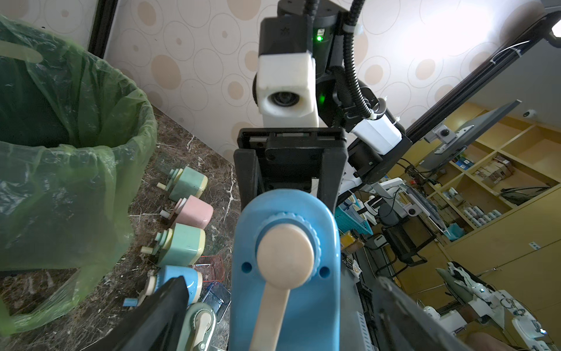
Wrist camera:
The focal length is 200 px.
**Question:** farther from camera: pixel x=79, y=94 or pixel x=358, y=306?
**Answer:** pixel x=358, y=306

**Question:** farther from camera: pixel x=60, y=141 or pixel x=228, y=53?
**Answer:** pixel x=228, y=53

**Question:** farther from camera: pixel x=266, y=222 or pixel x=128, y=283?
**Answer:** pixel x=128, y=283

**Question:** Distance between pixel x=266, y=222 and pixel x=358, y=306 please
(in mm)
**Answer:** 822

